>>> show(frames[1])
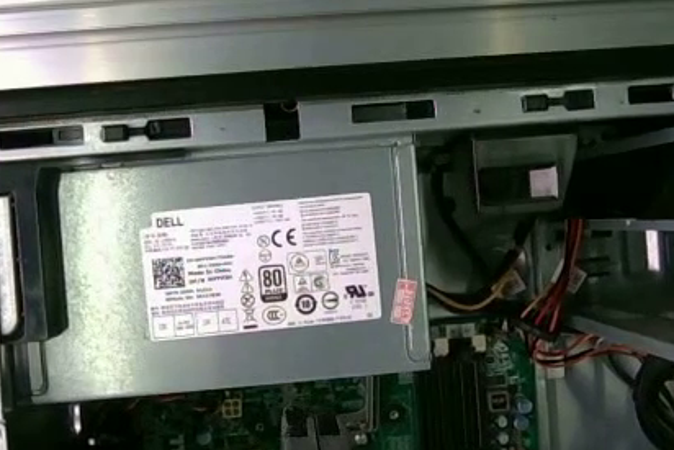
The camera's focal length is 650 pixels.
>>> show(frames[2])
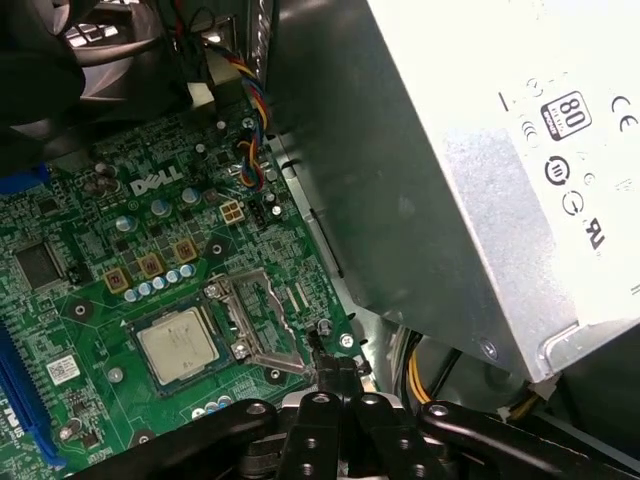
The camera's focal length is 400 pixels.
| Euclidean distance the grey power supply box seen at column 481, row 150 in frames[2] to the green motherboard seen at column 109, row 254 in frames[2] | 18.8 centimetres. |
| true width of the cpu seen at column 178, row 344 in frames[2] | 3.3 centimetres. |
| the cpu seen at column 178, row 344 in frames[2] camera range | 20.2 centimetres. |
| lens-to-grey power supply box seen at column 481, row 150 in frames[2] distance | 8.6 centimetres. |
